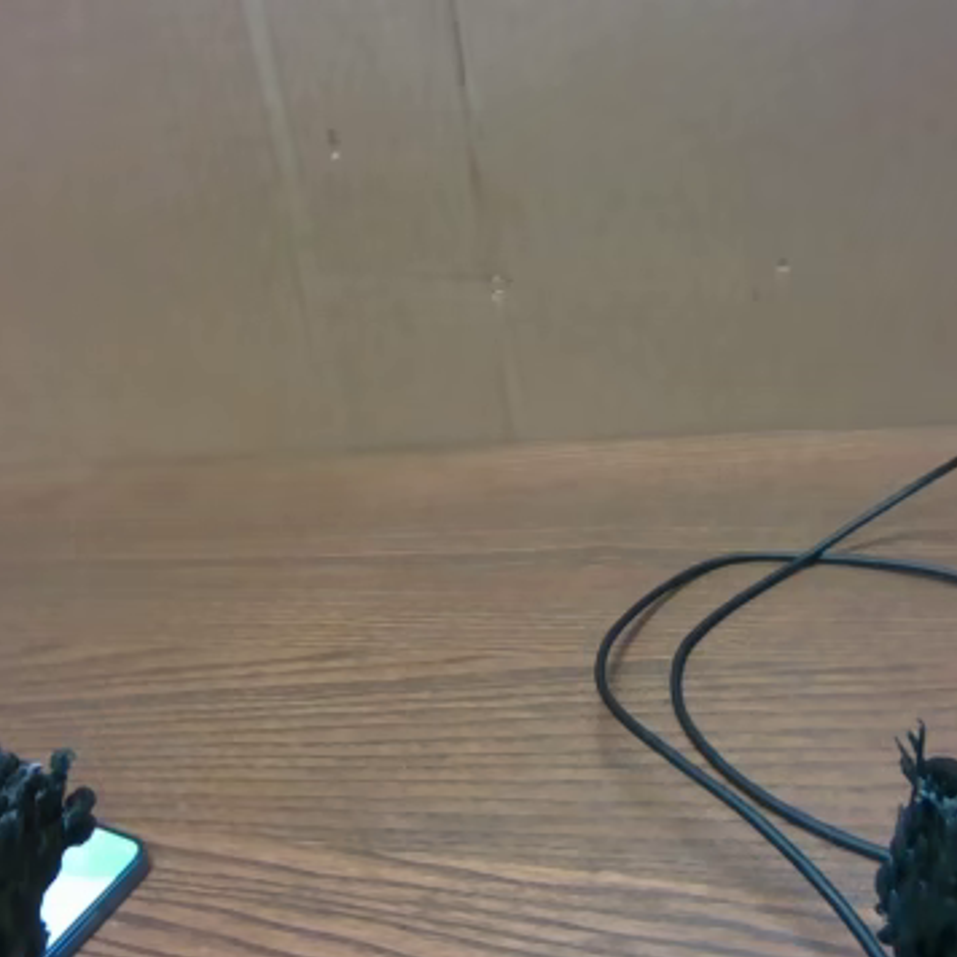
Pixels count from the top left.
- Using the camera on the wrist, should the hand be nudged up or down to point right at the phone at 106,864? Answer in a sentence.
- I'd say down.
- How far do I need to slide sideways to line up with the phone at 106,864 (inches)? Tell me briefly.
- About 5.8 inches to the left, I think.
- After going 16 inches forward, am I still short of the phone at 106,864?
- Nope
